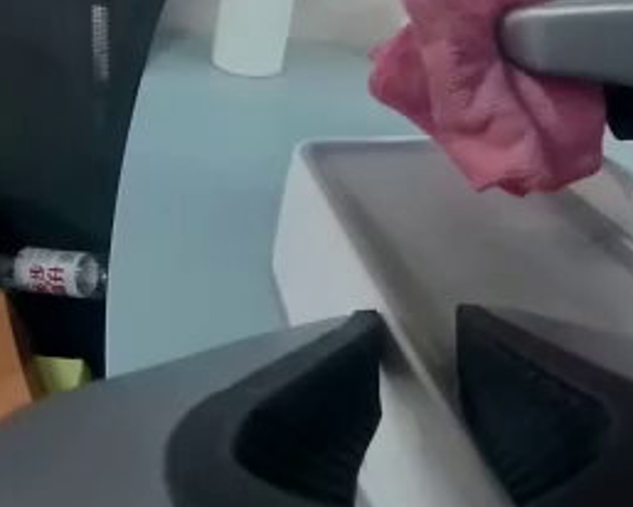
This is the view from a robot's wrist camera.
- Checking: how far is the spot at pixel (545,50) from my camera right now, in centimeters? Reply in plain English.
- The camera sees the spot at pixel (545,50) at a depth of 9.6 cm.
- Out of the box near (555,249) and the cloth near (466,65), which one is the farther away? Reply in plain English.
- Of the pair the box near (555,249) and the cloth near (466,65), the one farther out is the box.
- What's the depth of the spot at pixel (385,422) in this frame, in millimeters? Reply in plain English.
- The spot at pixel (385,422) appears at a camera distance of 127 mm.
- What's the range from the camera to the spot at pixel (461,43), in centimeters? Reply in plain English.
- The camera sees the spot at pixel (461,43) at a depth of 10.7 cm.
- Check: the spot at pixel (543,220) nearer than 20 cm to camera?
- yes
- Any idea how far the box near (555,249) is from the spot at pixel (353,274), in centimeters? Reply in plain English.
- Straight-line distance, the box near (555,249) to the spot at pixel (353,274): 8.7 cm.
